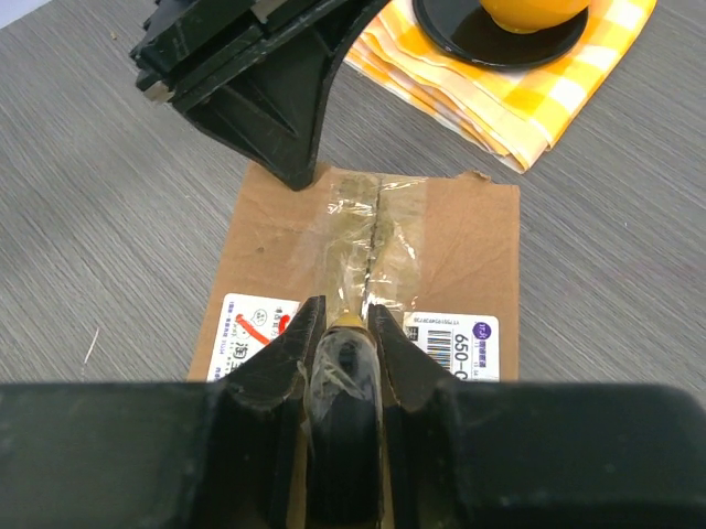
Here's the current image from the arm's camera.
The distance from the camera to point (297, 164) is 21.1 centimetres.
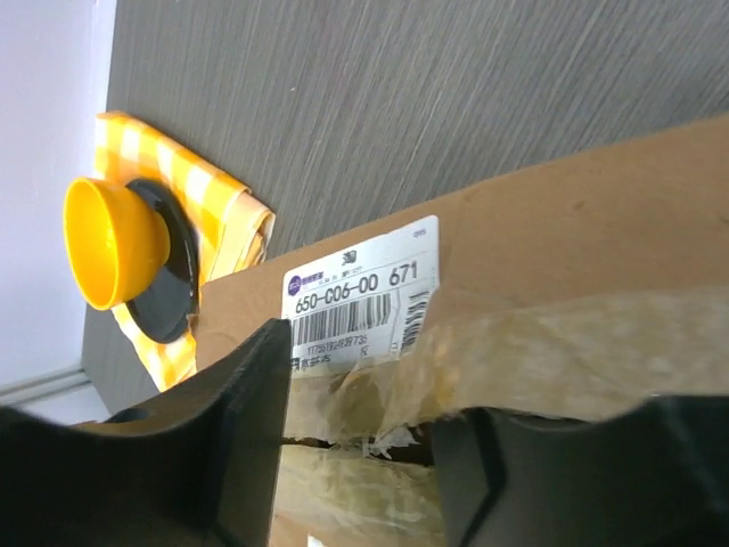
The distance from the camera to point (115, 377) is 57.5 centimetres.
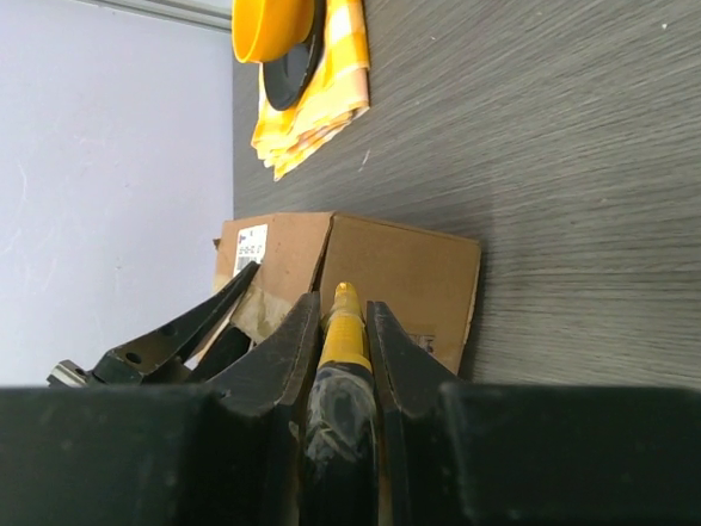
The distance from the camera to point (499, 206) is 25.4 centimetres.
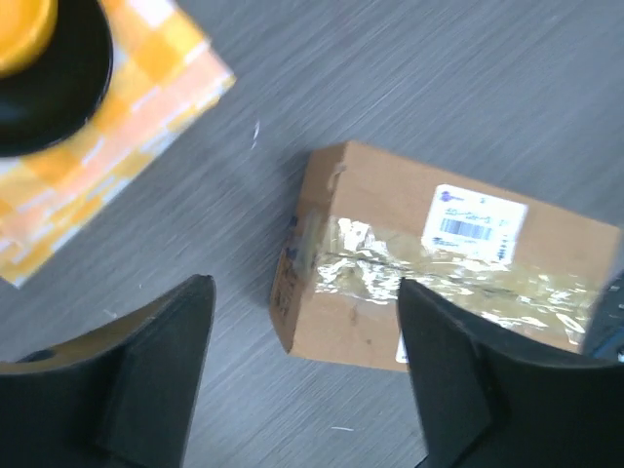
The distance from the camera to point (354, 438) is 38.4 centimetres.
